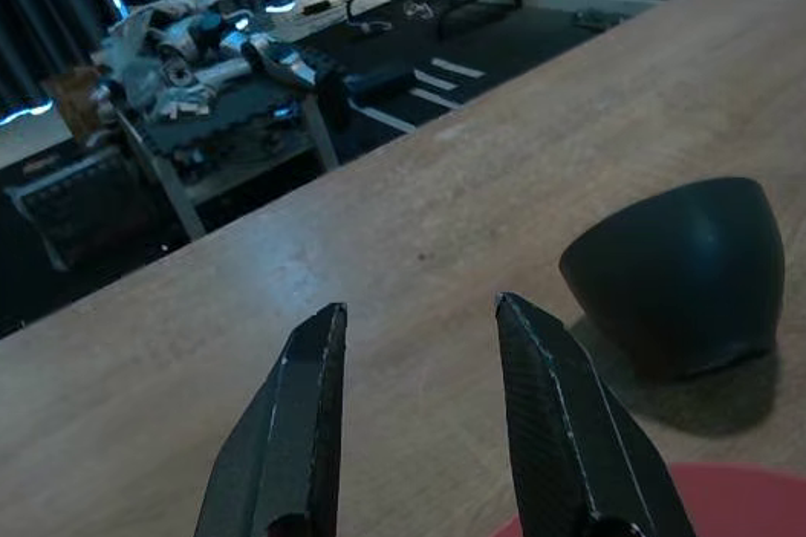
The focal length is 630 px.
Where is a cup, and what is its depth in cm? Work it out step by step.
Pixel: (679, 273)
Opposite edges: (651, 196), (711, 372)
Span in pixels = sqrt((711 - 651)^2 + (372 - 196)^2) = 186 px
Physical span ≈ 7.7 cm
Distance from the camera = focal length * physical span / span in pixels = 630 * 7.7 / 186 = 26.1 cm
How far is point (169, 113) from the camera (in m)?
1.65
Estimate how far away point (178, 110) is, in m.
1.65
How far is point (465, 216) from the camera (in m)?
0.44
